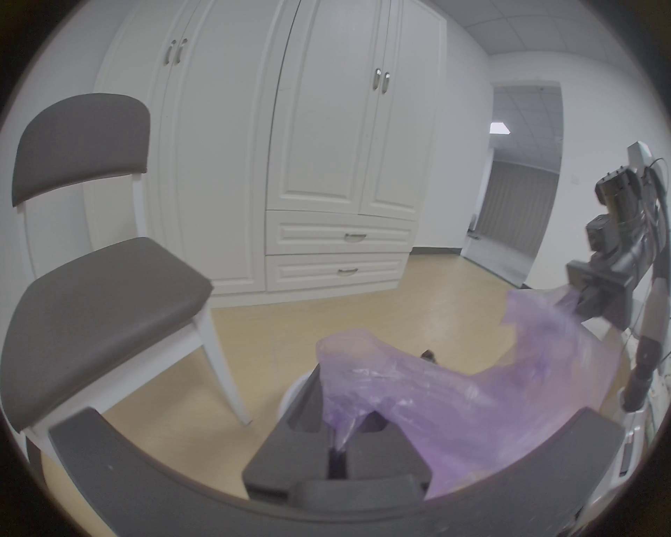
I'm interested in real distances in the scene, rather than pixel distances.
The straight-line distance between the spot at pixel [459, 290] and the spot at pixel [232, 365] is 152.1 centimetres.
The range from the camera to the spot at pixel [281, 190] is 62.3 centimetres.
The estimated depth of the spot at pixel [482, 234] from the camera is 516.5 centimetres.
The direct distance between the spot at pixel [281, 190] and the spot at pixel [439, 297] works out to 113.5 centimetres.
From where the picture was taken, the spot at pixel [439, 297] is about 111.2 centimetres away.
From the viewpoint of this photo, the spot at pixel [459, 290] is 125.5 centimetres away.
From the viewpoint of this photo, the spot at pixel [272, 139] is 52.4 centimetres away.
